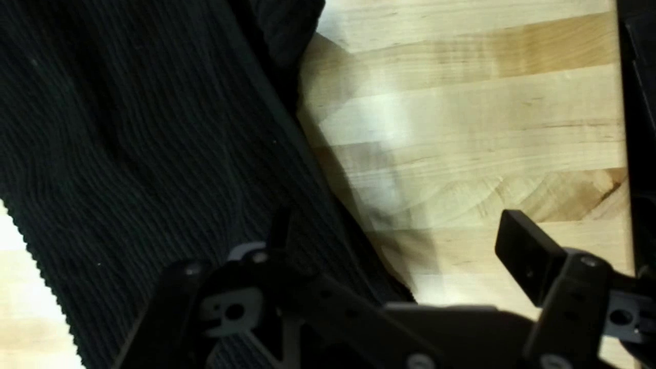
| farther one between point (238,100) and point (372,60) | point (372,60) |
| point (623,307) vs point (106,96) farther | point (106,96) |
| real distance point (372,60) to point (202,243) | 14.8 centimetres |
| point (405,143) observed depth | 21.6 centimetres |
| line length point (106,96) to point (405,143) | 18.5 centimetres |
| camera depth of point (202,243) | 22.6 centimetres |
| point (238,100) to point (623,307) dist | 17.1 centimetres |
